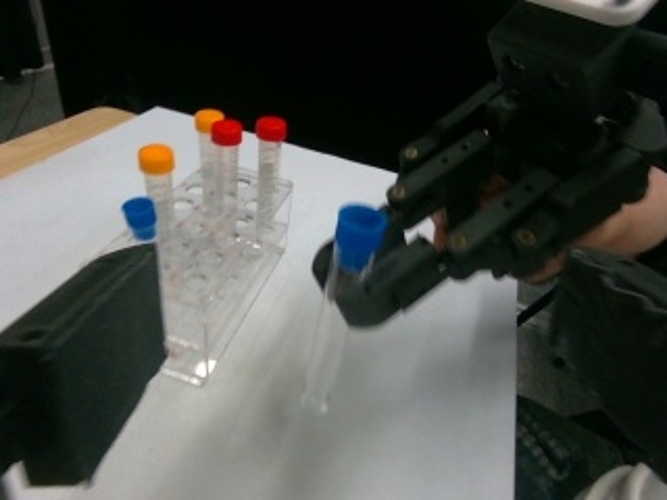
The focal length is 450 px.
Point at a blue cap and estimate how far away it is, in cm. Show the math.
Position in the image: (361, 223)
Endpoints: (351, 267), (366, 206)
Size in the image = √((366 - 351)² + (267 - 206)²) = 63 px
Actual size ≈ 2.2 cm
Depth = focal length × actual size / size in the image = 450 × 2.2 / 63 = 15.7 cm
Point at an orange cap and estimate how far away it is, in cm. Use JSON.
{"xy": [157, 153], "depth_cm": 27.5}
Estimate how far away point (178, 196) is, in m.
0.334
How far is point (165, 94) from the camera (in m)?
1.292
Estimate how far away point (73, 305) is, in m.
0.072
